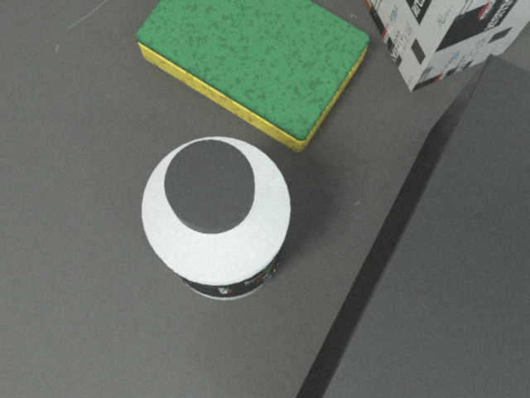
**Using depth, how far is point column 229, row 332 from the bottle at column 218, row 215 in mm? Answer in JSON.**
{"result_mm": 132}

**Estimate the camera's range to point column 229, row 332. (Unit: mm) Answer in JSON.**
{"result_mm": 339}

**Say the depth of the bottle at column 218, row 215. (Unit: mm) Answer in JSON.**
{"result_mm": 222}

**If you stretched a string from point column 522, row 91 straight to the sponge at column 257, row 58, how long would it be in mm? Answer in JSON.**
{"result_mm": 134}

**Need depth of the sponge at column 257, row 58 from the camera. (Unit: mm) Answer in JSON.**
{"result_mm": 344}

